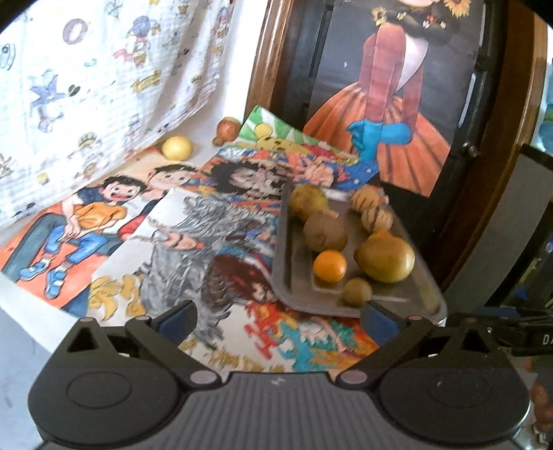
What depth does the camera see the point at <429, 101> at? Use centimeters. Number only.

75.2

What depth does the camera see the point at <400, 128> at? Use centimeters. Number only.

84.0

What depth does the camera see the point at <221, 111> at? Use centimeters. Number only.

70.1

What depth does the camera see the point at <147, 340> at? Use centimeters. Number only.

7.2

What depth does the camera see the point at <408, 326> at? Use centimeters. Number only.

8.7

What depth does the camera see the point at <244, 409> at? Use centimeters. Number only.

4.7

